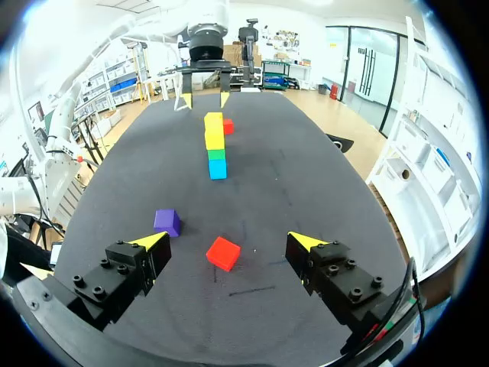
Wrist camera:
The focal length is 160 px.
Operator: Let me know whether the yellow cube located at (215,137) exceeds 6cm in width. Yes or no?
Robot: No.
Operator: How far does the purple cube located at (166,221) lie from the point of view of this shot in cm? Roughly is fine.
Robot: About 20cm.
